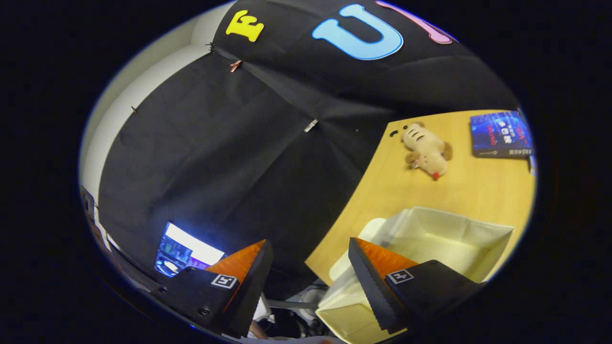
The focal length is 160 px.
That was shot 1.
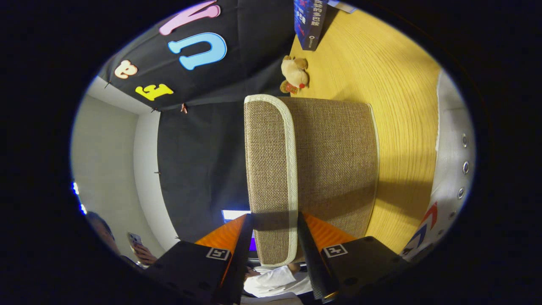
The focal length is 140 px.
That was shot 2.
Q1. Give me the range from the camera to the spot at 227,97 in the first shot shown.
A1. Around 75.3 centimeters.

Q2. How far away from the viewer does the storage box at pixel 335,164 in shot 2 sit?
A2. It's about 14.4 centimeters away.

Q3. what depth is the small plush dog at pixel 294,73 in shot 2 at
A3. Roughly 38.2 centimeters from the viewpoint.

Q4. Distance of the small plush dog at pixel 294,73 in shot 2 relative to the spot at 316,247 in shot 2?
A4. About 50.1 centimeters apart.

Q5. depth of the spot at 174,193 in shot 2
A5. It's 115.4 centimeters away.

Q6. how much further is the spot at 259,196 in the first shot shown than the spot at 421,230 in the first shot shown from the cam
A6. 60.4 centimeters.

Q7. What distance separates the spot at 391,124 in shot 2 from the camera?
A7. The depth is 12.1 centimeters.

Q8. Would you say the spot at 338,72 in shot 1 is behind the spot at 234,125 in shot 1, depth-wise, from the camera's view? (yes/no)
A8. no

